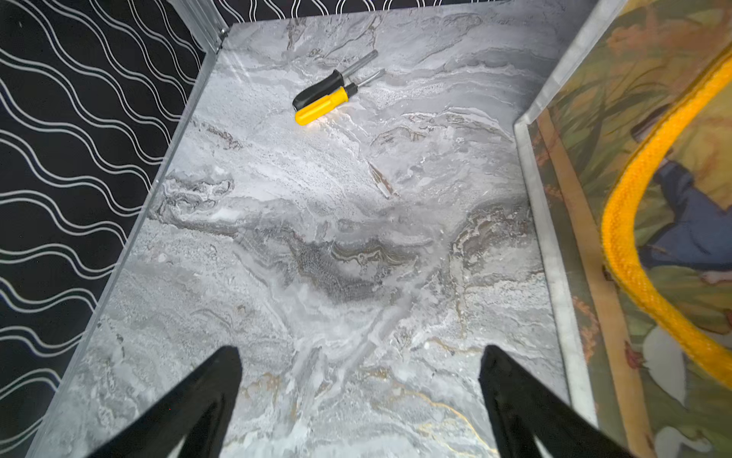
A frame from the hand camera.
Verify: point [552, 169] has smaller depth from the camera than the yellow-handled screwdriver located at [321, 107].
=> Yes
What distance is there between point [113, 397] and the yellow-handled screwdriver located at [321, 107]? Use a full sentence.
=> The 3D distance between point [113, 397] and the yellow-handled screwdriver located at [321, 107] comes to 36.2 cm.
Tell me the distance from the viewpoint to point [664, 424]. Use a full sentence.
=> The depth of point [664, 424] is 15.1 cm.
